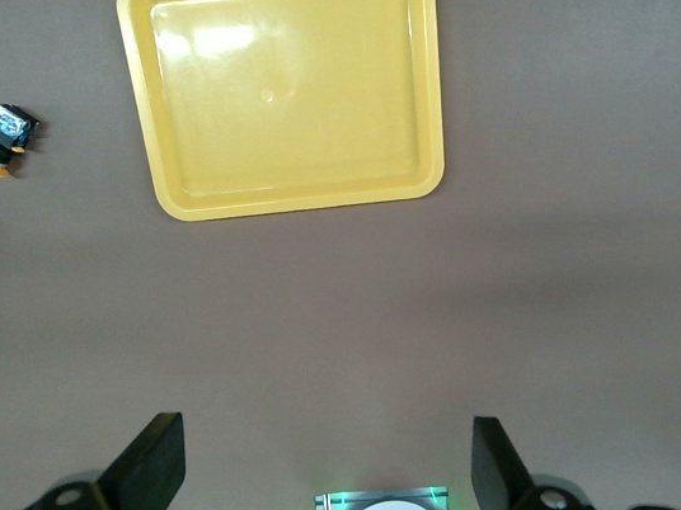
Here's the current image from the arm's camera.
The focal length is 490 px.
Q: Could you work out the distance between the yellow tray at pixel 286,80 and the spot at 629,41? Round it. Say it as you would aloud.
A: forty centimetres
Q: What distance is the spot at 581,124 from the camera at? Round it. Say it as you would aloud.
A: fifty-seven centimetres
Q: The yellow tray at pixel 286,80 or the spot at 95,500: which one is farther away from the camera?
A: the yellow tray at pixel 286,80
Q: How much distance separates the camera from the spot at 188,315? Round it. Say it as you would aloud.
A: sixty-five centimetres
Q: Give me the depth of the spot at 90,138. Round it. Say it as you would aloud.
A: fifty-eight centimetres
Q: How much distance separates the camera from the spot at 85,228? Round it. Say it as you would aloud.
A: sixty-one centimetres
